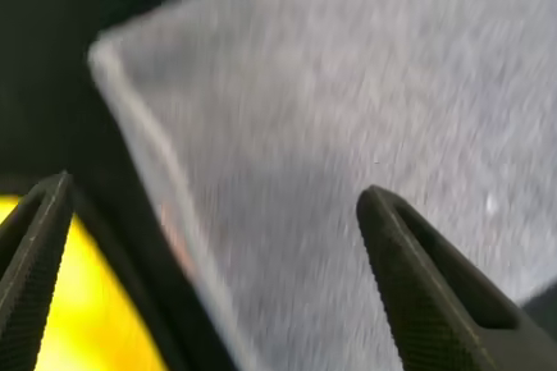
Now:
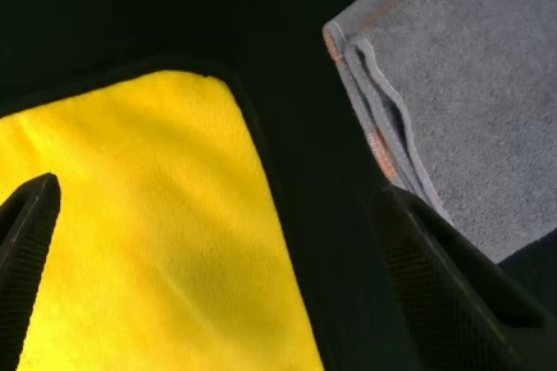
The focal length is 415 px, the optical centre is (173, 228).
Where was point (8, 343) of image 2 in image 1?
on the gripper
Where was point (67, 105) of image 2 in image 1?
out of view
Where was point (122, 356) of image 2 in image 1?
out of view
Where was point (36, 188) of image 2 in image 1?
on the gripper
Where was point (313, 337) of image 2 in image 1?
out of view
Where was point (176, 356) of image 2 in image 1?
out of view
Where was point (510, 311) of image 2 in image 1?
on the gripper
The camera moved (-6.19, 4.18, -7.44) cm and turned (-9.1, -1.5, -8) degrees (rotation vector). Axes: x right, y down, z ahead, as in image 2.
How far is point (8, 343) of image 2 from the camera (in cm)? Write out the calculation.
Match in image 1: it moves with the camera, so can't triangulate
Estimated depth ≈ 9.1 cm
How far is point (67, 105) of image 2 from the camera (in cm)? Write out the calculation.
Match in image 1: out of view, so can't triangulate
Estimated depth ≈ 22.1 cm
